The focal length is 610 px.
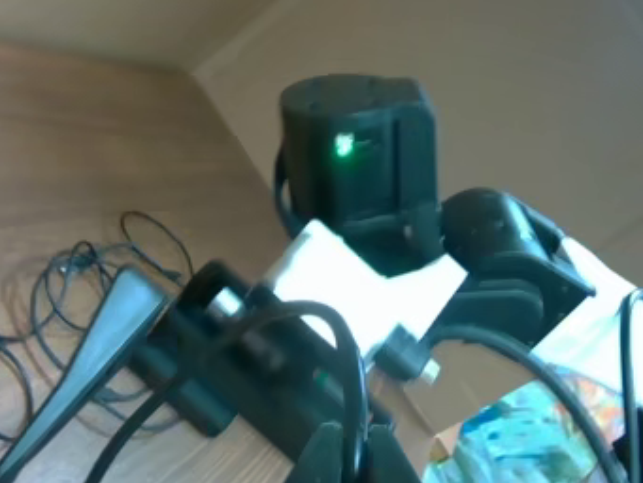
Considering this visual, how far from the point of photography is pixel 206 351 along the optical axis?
254 millimetres

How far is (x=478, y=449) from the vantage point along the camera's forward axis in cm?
254.4

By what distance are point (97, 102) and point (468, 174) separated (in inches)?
22.06

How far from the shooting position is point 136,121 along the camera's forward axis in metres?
0.857

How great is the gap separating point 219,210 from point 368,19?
15.56 inches

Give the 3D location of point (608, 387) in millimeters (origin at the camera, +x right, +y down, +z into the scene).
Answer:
(162, 83, 336)

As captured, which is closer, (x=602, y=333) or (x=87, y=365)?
(x=87, y=365)

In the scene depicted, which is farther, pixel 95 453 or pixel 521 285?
pixel 95 453

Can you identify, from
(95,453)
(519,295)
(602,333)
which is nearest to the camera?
(519,295)

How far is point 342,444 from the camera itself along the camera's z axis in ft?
0.290

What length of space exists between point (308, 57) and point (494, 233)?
0.801m

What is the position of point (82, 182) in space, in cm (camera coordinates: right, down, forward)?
(-26.4, -6.6, 69.2)

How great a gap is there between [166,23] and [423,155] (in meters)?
0.742

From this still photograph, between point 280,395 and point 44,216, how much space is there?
0.464 meters

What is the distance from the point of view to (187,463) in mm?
585

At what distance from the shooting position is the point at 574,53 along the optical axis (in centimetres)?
89.5

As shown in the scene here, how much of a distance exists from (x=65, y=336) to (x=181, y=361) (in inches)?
13.62

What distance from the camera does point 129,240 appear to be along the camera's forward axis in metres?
0.701

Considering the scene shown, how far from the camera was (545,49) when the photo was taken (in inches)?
35.72

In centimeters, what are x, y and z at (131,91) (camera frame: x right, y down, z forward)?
(-27.1, -21.5, 88.9)

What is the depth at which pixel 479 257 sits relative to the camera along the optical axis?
0.285 meters

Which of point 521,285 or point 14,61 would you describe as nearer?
point 521,285

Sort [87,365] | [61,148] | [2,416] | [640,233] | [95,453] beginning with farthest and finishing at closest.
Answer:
[640,233] > [61,148] > [95,453] > [2,416] > [87,365]
